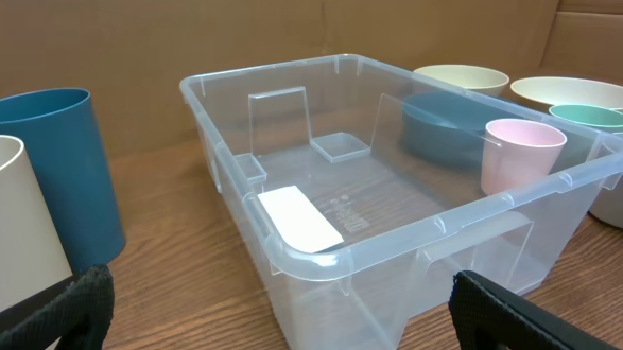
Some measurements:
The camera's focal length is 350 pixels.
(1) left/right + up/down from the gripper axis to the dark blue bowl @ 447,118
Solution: right 0.183 m, down 0.056 m
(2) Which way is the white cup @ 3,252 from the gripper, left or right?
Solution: left
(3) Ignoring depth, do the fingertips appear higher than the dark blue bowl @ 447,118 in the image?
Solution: no
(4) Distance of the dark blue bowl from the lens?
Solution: 0.388 m
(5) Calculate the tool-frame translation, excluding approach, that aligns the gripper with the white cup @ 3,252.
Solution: left 0.168 m, down 0.068 m
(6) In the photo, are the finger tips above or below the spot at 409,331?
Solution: above
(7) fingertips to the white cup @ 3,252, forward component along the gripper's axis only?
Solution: 0.088 m
